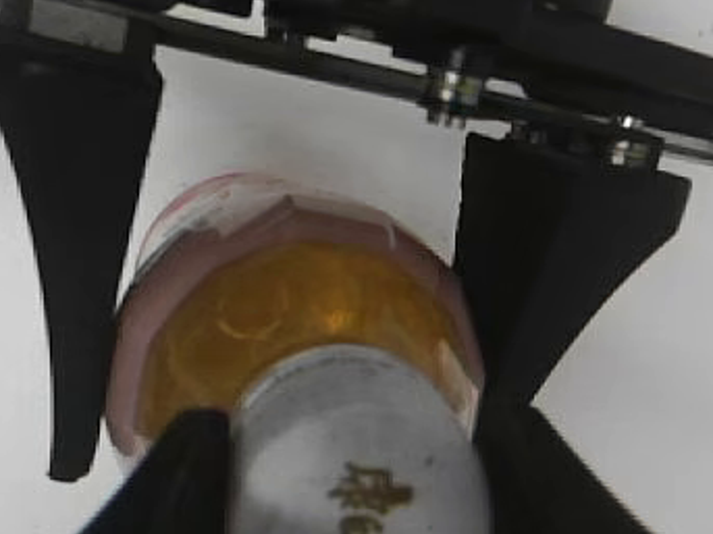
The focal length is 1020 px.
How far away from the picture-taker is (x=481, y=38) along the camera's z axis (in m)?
0.14

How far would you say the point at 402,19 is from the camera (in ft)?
0.46

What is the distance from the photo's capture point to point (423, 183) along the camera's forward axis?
0.33m

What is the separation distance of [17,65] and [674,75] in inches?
4.12

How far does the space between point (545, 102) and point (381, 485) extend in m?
0.09

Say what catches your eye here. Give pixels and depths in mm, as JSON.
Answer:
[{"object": "cap", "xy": [360, 530], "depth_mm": 107}]

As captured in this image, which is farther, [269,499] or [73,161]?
[73,161]

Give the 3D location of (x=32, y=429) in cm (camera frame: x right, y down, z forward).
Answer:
(-10.1, 5.0, 32.0)

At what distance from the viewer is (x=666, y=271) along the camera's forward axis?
0.35 m

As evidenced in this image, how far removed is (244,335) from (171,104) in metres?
0.18

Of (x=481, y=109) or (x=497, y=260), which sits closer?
(x=481, y=109)

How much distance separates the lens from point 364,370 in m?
0.11

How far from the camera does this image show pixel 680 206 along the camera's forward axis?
17.0 cm

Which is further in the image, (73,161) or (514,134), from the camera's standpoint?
(514,134)

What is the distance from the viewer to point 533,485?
0.10 meters

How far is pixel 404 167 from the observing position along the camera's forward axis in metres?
0.33

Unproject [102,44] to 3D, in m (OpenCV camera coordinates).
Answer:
(-0.038, -0.034, 0.156)

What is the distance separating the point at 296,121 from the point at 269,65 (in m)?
0.15
